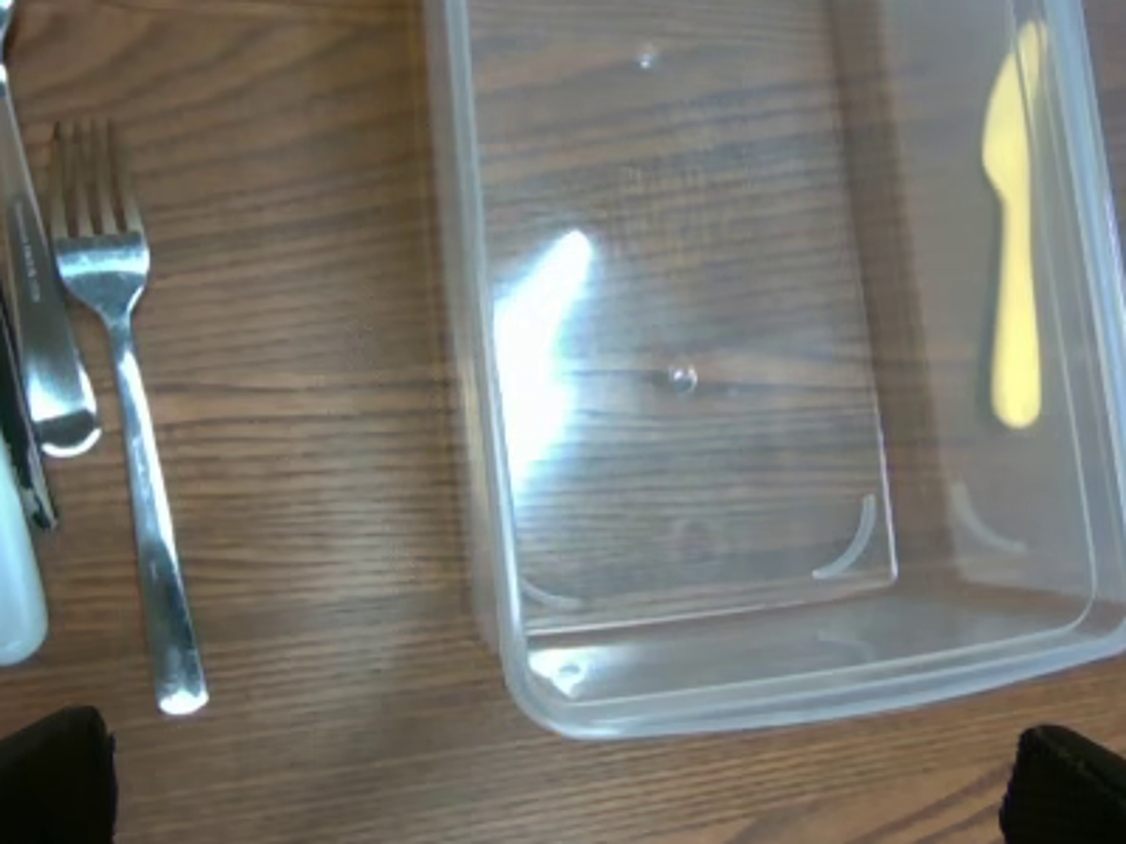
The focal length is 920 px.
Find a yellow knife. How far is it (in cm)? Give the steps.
Location: (1017, 371)
Edges: (1011, 427), (1014, 49)
Size in the image = sqrt((1014 - 1011)^2 + (427 - 49)^2) = 378 px
Physical size: about 11.9 cm
Distance from the camera = focal length * physical size / size in the image = 920 * 11.9 / 378 = 29.0 cm
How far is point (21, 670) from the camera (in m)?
0.259
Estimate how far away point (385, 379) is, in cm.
29.9
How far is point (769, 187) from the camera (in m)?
0.348
